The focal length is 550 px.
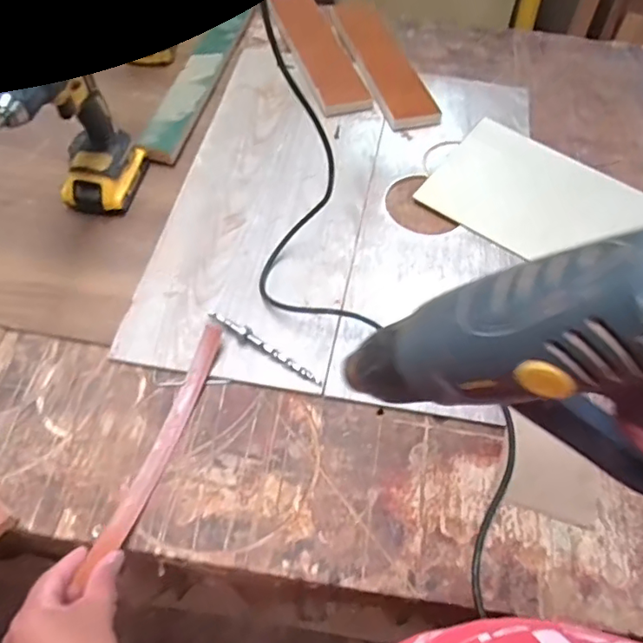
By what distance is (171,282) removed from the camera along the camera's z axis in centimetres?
67.8

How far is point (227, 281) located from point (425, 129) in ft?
1.339

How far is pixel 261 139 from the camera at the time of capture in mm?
825

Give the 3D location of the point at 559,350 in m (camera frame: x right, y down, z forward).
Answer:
(0.112, 0.014, 0.258)

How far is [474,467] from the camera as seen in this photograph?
1.878 feet

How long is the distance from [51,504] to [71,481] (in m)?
0.027

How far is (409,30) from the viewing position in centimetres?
100.1

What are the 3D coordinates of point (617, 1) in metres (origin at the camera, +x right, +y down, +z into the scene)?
(0.895, -0.967, 1.678)

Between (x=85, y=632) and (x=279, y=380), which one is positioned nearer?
(x=85, y=632)

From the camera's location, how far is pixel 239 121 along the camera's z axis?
842 millimetres

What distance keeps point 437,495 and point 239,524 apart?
20.1 cm

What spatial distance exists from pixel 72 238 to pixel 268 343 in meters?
0.301

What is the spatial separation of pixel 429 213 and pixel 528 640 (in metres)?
0.572

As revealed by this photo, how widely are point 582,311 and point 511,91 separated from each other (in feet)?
2.566

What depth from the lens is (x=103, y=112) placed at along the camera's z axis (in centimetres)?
68.3

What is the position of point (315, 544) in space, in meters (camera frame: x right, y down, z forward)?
(-0.006, 0.215, 0.526)

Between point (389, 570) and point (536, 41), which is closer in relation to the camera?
point (389, 570)

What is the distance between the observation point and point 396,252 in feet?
2.338

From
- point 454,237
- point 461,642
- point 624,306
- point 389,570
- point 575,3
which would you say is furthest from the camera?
point 575,3

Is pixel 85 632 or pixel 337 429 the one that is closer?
pixel 85 632

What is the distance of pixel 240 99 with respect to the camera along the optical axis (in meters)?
0.871

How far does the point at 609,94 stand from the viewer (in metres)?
0.910

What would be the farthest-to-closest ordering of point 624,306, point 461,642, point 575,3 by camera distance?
point 575,3, point 461,642, point 624,306
